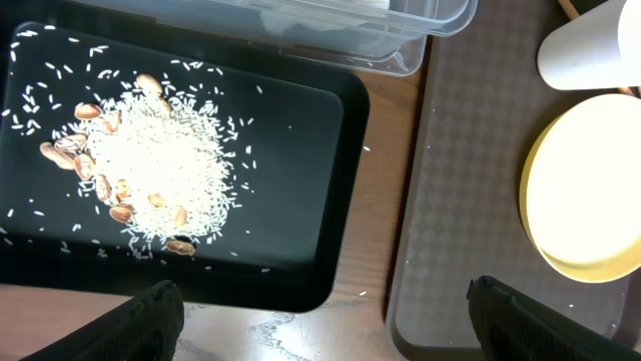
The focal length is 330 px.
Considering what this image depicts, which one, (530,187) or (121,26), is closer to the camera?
(121,26)

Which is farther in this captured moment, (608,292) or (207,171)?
(608,292)

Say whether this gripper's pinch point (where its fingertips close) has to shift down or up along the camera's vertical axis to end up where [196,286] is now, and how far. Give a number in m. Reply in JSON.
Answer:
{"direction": "down", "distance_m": 0.050}

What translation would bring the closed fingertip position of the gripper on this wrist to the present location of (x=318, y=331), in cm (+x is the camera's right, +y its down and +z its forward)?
(-0.3, 10.4, 20.3)

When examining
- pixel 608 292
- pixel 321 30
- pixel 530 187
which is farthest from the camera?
pixel 608 292

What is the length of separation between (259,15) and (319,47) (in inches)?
2.69

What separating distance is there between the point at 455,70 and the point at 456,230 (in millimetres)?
148

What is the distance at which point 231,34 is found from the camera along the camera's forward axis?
0.252m

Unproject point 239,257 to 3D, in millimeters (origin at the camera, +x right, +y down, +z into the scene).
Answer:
(-71, 64, 275)

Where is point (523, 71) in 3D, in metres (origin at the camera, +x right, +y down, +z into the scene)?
(0.190, -0.104, 0.307)

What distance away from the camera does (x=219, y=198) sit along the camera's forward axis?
0.874 feet

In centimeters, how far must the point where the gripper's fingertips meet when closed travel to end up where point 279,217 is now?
18.7

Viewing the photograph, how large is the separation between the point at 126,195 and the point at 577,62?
1.250ft

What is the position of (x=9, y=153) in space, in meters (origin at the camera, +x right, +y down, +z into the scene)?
(-0.231, -0.020, 0.237)

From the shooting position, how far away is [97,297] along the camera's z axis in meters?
0.260

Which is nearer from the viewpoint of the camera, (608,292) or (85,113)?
(85,113)

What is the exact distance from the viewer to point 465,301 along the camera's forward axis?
32.0cm

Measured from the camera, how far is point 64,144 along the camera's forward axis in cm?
24.2

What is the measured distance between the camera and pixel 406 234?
0.989 ft

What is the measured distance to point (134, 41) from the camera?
242 millimetres

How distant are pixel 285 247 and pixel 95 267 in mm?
149

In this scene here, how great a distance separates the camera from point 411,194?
0.980ft

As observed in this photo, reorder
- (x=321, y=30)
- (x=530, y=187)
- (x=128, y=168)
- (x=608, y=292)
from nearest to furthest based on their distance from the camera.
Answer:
(x=321, y=30) → (x=128, y=168) → (x=530, y=187) → (x=608, y=292)

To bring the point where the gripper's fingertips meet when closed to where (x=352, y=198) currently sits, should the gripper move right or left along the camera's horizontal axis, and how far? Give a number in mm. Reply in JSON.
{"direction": "right", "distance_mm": 25}

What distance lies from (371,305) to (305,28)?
0.800 ft

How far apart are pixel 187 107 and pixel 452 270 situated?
0.279 metres

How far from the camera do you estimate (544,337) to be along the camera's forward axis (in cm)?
6.2
